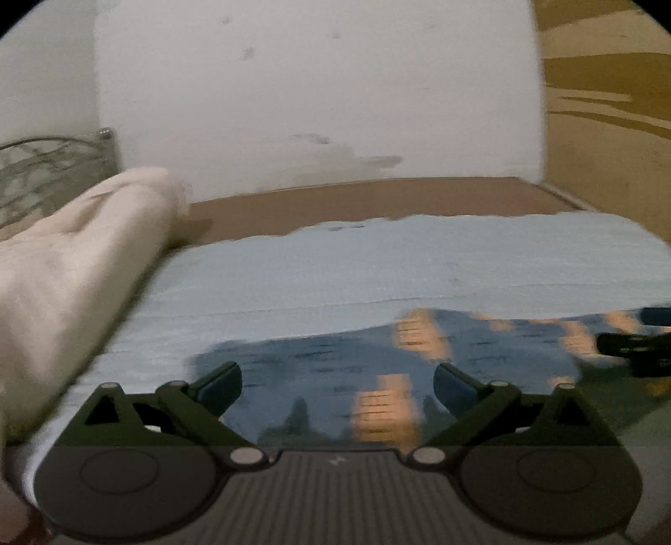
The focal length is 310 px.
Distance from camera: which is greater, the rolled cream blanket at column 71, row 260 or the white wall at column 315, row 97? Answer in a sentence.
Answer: From the camera's viewpoint, the farther of the rolled cream blanket at column 71, row 260 and the white wall at column 315, row 97 is the white wall.
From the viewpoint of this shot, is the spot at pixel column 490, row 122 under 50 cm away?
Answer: no
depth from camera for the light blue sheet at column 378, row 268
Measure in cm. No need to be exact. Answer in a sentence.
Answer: The estimated depth of the light blue sheet at column 378, row 268 from the camera is 49 cm.
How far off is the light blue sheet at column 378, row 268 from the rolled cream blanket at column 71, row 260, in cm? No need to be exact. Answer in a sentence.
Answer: Taking depth into account, the rolled cream blanket at column 71, row 260 and the light blue sheet at column 378, row 268 are 53 cm apart.
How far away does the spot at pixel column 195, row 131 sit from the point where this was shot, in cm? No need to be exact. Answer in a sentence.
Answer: The camera is separated from the spot at pixel column 195, row 131 by 130 cm.
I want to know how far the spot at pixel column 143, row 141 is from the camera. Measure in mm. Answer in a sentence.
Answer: The camera sees the spot at pixel column 143, row 141 at a depth of 1323 mm.
